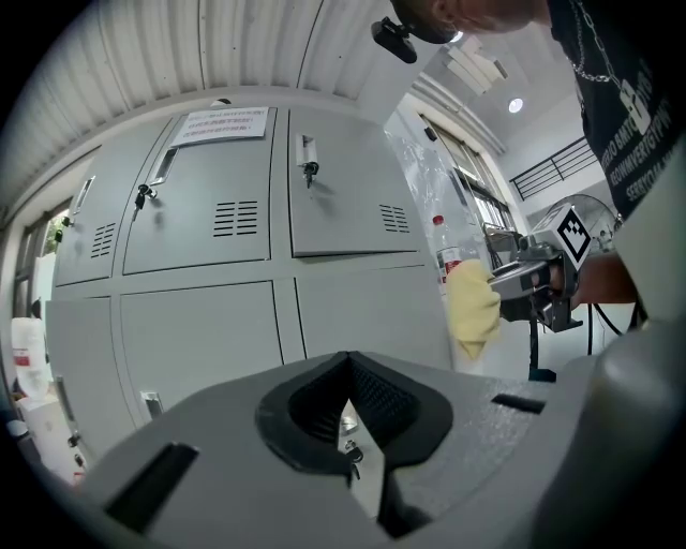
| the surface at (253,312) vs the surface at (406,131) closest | The surface at (253,312) |
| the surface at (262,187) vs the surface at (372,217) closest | The surface at (262,187) |
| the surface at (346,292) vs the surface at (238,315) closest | The surface at (238,315) |
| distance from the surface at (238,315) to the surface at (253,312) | 0.021 metres |
